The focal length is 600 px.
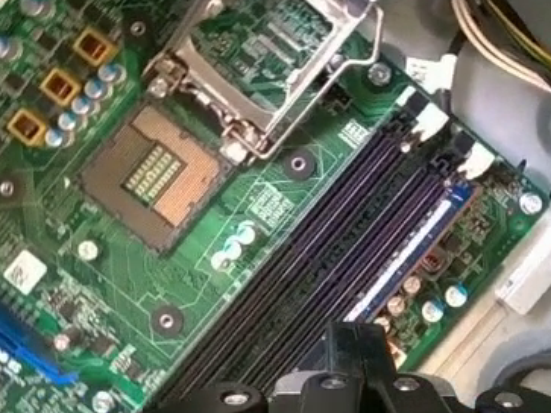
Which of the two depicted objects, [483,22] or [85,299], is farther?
[85,299]

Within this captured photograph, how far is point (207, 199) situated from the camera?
21.7 centimetres

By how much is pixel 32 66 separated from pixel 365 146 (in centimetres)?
12.3

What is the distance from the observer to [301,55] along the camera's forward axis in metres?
0.213

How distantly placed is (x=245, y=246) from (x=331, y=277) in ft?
0.107

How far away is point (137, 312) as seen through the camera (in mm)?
226

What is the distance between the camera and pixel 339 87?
0.676 ft

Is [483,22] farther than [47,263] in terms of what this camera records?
No

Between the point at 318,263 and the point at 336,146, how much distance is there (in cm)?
4.2

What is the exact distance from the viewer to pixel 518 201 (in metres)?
0.214

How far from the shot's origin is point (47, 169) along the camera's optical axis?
22.2cm

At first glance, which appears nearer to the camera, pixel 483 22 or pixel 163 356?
pixel 483 22

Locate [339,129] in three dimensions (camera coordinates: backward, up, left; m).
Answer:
(-0.215, 0.028, -0.023)

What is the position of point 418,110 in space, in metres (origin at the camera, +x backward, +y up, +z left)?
(-0.195, 0.032, -0.047)

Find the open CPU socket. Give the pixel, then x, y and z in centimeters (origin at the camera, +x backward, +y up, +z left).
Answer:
[154,173], at (-22.0, 1.2, 4.4)

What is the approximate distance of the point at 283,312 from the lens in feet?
0.712

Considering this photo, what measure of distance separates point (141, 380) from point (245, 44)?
129mm

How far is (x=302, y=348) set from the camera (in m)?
0.218
